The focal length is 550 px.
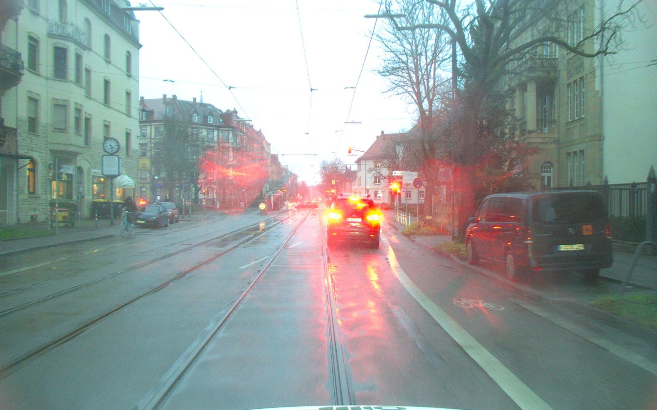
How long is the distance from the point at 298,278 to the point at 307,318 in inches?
151

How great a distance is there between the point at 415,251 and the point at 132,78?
128 feet

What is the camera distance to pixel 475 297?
9.51m

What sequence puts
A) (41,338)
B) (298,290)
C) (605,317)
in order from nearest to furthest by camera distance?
1. (41,338)
2. (605,317)
3. (298,290)

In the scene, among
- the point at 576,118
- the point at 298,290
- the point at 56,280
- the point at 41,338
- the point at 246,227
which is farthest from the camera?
the point at 246,227

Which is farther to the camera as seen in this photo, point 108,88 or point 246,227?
point 246,227

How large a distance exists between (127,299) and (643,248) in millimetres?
8167

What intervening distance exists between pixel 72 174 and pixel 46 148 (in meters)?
3.56

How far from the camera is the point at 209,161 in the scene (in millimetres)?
79836

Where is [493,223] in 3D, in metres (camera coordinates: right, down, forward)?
(3.28, 0.44, 11.37)

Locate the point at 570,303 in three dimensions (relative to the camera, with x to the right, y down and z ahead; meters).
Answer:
(3.86, 1.58, 9.00)

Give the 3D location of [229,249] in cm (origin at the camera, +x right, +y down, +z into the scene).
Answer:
(-345, 150, 1824)

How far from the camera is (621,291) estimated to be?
9.86 metres

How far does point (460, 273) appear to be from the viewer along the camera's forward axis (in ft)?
42.7

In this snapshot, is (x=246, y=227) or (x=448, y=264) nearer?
(x=448, y=264)

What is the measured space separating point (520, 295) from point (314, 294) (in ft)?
13.0

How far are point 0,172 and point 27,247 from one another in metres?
11.7

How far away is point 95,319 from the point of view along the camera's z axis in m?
7.22

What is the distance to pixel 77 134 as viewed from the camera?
3586 cm

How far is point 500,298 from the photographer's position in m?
9.73

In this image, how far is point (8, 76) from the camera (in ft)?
94.6

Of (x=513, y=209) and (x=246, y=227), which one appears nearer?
(x=513, y=209)

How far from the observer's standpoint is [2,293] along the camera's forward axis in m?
9.48
